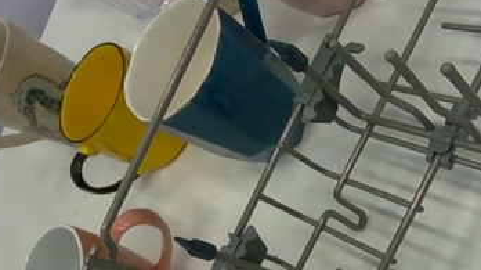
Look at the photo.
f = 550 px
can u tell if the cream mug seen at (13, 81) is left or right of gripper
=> left
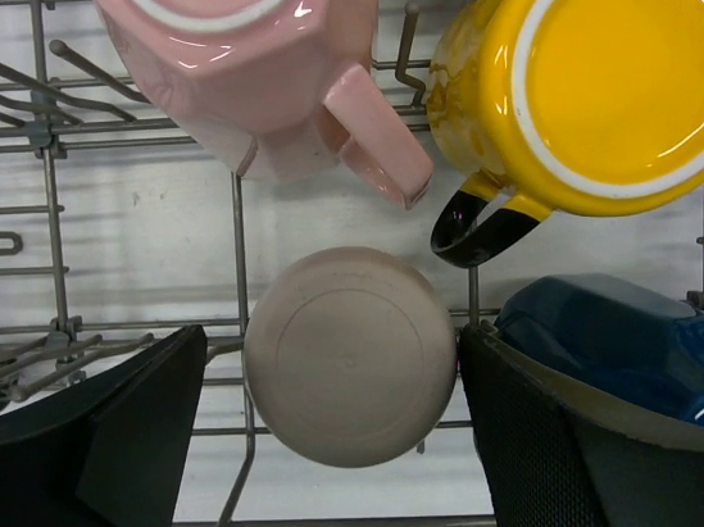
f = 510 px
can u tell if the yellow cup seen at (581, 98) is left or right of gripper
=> right
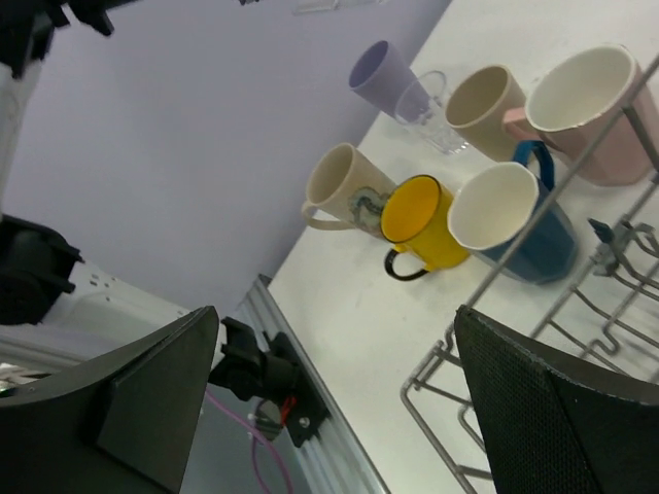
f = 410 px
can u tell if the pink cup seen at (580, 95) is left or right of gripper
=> right
